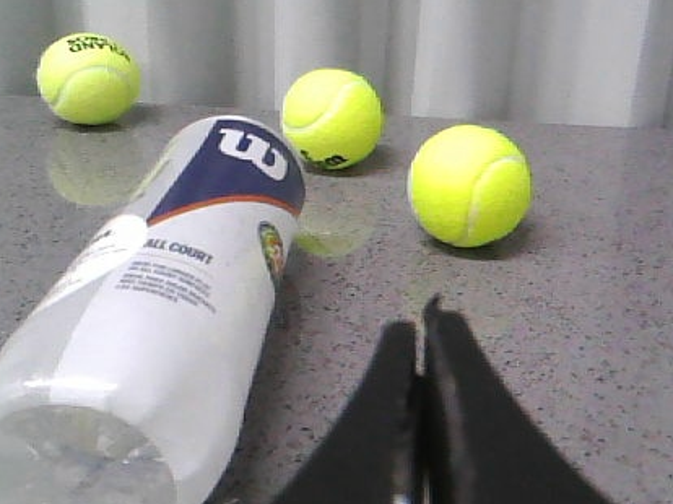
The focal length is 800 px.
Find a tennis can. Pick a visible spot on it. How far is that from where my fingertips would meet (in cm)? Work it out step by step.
Where the fingertips would meet: at (431, 376), depth ≈ 11.7 cm
Tennis can: at (148, 332), depth ≈ 22.9 cm
Forward = object depth − fingertip depth = 22.9 − 11.7 = 11.2 cm
Right of the fingertips ≈ -7.7 cm
Down from the fingertips ≈ 1.8 cm
Distance = √(forward² + right² + down²) = √(11.2² + (-7.7)² + 1.8²) = 13.7 cm
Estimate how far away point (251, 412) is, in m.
0.303
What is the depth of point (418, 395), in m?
0.091
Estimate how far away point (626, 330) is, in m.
0.374
